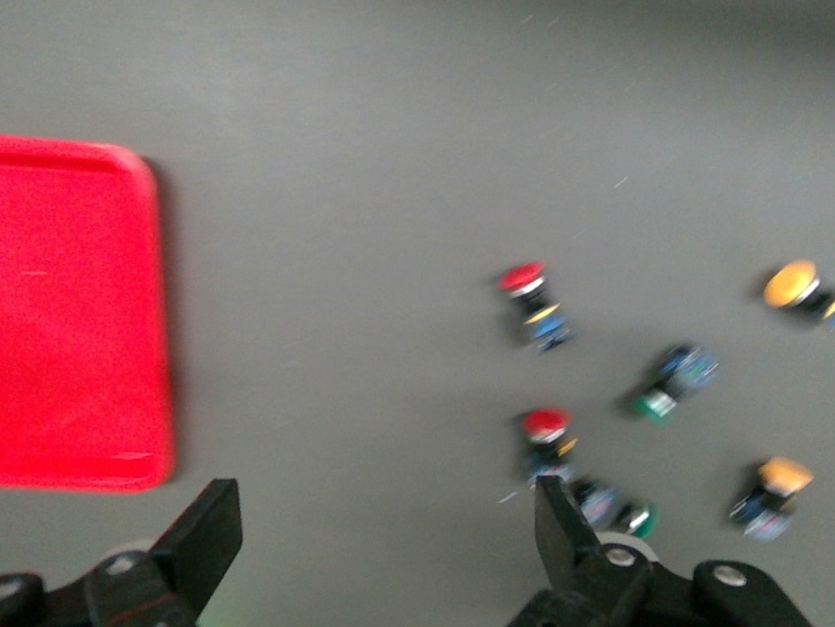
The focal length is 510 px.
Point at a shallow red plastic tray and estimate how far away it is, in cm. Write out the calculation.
Location: (85, 399)
Endpoints: (86, 144), (86, 489)
Size in pixels = 489 - 144 = 345 px
Real size ≈ 33.1 cm
Depth = focal length * real size / size in pixels = 510 * 33.1 / 345 = 48.9 cm
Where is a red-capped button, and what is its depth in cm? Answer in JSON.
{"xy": [523, 274], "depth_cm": 46.0}
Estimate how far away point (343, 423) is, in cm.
52.0
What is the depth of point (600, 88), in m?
0.445
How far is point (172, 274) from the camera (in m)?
0.479
